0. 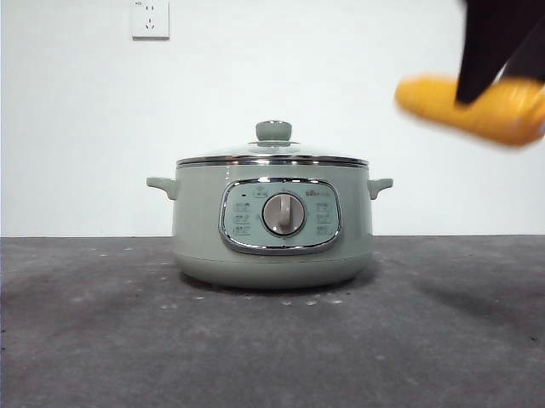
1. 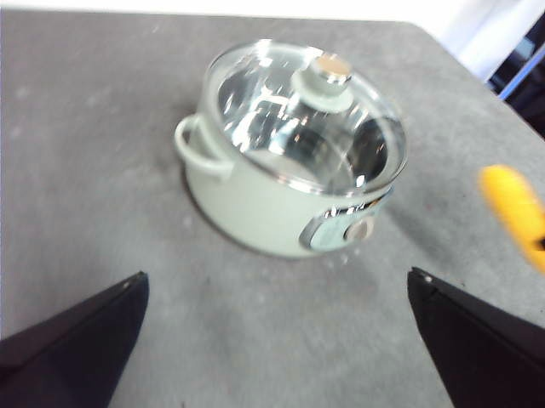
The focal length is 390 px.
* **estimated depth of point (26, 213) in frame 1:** 0.401 meters
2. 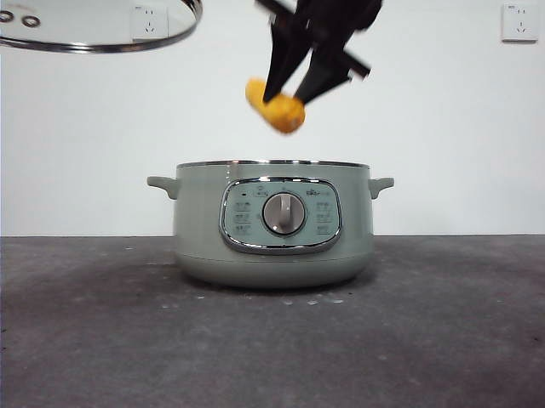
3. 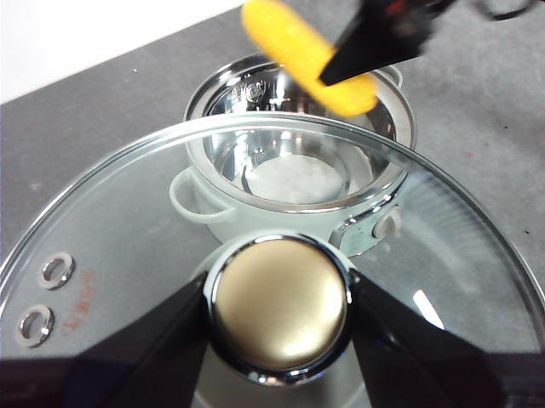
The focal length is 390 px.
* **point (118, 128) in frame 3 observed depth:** 0.587 meters
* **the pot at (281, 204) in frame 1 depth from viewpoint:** 0.368 meters
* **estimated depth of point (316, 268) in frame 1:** 0.471 meters
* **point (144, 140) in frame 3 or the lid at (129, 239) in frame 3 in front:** Point (144, 140) in frame 3
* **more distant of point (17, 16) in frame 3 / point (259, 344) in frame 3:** Point (17, 16) in frame 3
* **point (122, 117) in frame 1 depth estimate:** 0.524 meters
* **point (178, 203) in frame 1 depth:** 0.468 meters
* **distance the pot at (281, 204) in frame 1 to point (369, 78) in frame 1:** 0.535 meters
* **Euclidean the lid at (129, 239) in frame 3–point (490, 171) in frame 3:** 0.481 meters
